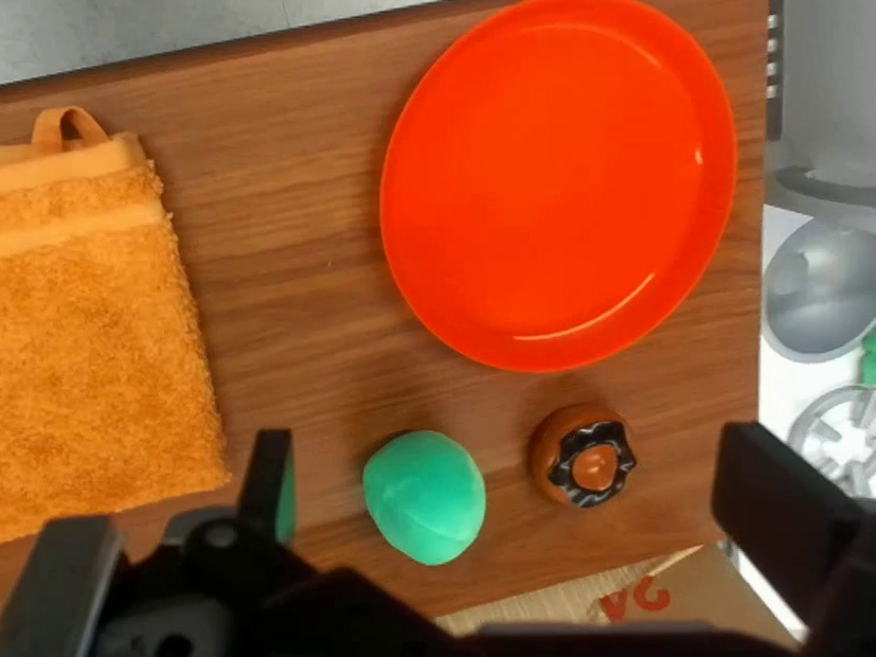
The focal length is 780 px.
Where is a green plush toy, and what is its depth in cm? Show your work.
Location: (425, 499)
Opposite edges: (392, 439), (461, 554)
Apparent span = √((461 − 392)² + (554 − 439)²) = 134 px
Actual span ≈ 6.9 cm
Depth = focal length × actual span / apparent span = 780 × 6.9 / 134 = 40.2 cm
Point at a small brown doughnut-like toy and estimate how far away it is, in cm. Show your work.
Location: (582, 456)
Opposite edges: (529, 473), (630, 440)
Apparent span = √((630 − 529)² + (473 − 440)²) = 106 px
Actual span ≈ 6.0 cm
Depth = focal length × actual span / apparent span = 780 × 6.0 / 106 = 44.2 cm
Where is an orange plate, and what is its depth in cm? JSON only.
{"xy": [555, 180], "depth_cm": 40.0}
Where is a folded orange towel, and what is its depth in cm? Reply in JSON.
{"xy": [9, 361], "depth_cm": 35.7}
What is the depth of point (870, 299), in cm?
91.4
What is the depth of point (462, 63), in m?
0.37
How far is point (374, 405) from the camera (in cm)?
43.0
